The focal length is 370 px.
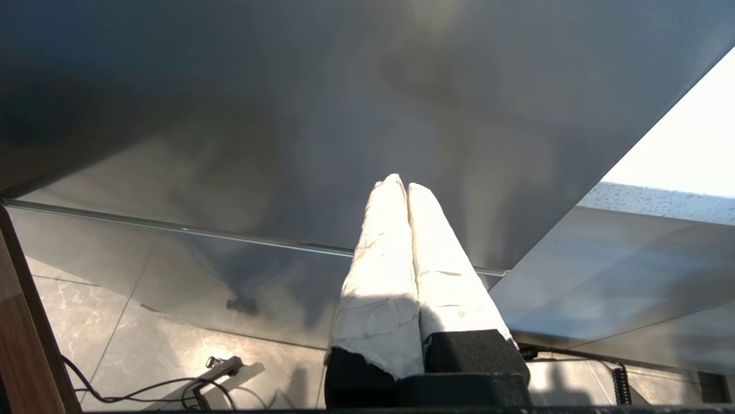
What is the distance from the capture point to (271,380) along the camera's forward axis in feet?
3.172

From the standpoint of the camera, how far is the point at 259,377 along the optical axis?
3.179ft
